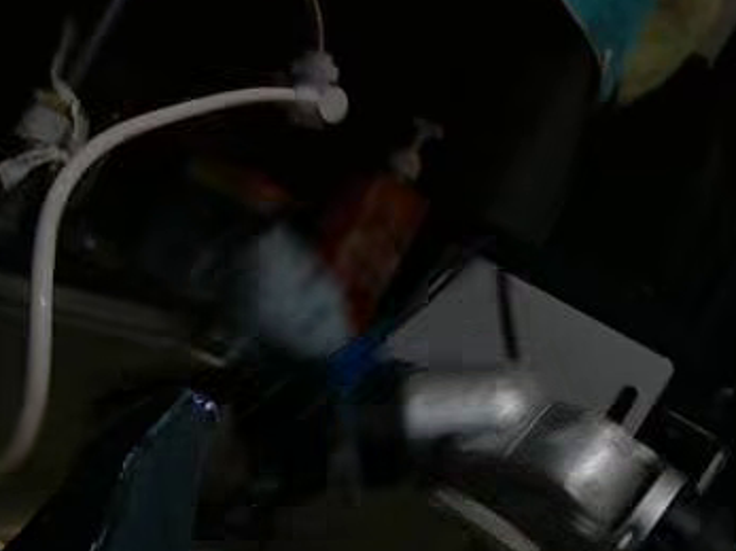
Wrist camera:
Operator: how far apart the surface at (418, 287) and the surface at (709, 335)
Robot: Approximately 12.7 in
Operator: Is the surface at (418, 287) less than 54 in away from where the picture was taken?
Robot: Yes
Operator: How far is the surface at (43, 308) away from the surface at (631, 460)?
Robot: Approximately 11.4 in
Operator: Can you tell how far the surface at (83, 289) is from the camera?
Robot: Approximately 26.6 in
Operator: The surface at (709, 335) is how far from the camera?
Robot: Approximately 35.5 in
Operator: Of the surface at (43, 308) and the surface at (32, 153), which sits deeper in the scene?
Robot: The surface at (32, 153)
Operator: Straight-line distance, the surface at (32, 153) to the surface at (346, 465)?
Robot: Approximately 14.1 in
